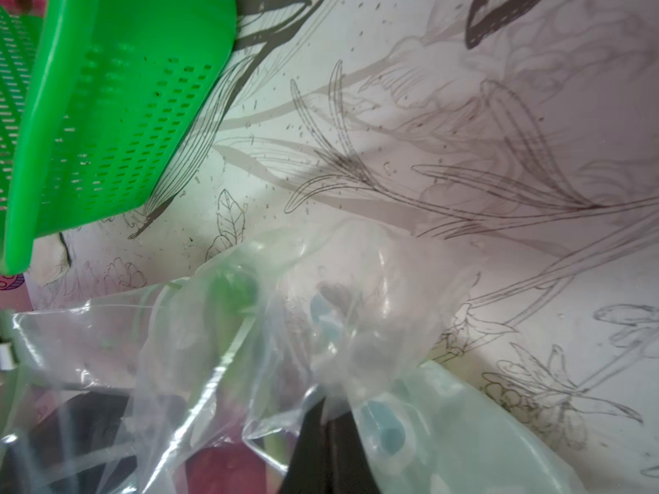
> Camera distance of the spot at column 454, row 106, in inches? No need to be exact.
5
> What's the distance between the spot at column 639, row 93 and the spot at column 454, row 106, in inches? No need to be exact.
2
> What's the depth to the spot at column 504, row 29, in inches? No need to be exact.
4
> Is the spot at column 254, row 179 less than 4 in out from the lens? Return a boolean.
false
> Do you think the spot at column 480, row 281 or the spot at column 128, row 266 is closer to the camera?
spot at column 480, row 281
> Taking depth into account, what's the distance between the spot at column 617, row 101 and the spot at column 254, row 179, in inches? No need to be exact.
7
> How far into the scene is the spot at column 639, row 93, counting from the camera, in inches? No need to be exact.
4
> Range to the spot at column 617, row 101, in inches? No need to be exact.
4
